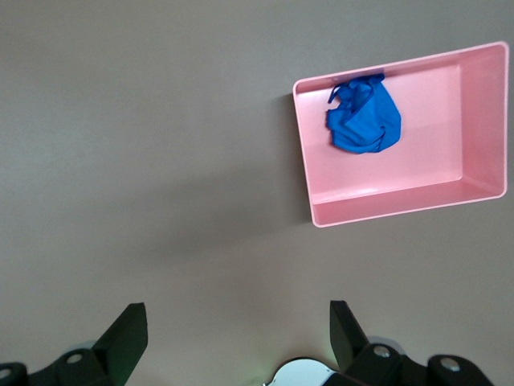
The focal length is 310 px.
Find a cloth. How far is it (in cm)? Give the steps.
Position in the image: (363, 120)
Edges: (328, 127), (395, 105)
Span in pixels = √((395 - 328)² + (127 - 105)²) = 71 px
True span ≈ 12.8 cm
Depth = focal length × true span / span in pixels = 310 × 12.8 / 71 = 55.9 cm
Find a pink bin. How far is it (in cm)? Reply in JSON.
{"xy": [418, 169], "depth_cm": 60.2}
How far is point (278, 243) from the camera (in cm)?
64.6
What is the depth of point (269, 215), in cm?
63.2
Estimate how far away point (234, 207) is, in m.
0.629
